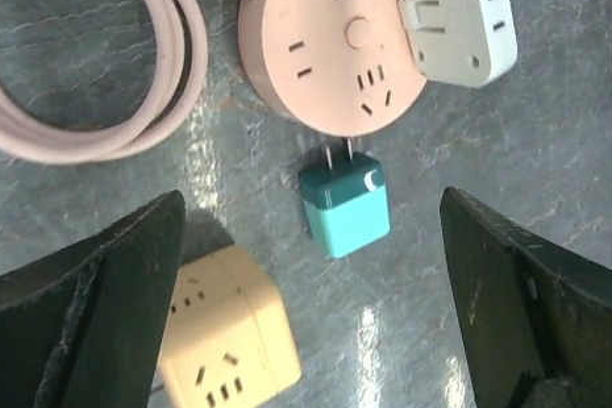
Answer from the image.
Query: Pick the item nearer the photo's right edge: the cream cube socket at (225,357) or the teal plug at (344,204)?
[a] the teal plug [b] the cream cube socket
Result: [a]
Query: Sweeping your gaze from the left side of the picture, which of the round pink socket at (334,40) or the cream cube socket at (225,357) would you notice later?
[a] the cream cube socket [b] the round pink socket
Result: [b]
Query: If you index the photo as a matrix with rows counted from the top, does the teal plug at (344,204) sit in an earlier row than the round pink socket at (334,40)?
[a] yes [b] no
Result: [b]
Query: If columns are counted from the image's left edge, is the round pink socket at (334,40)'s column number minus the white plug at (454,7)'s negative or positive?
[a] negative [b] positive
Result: [a]
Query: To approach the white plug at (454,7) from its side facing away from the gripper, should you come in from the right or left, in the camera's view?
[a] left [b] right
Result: [b]
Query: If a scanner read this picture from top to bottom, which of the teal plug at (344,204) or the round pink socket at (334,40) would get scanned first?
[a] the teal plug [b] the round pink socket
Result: [b]
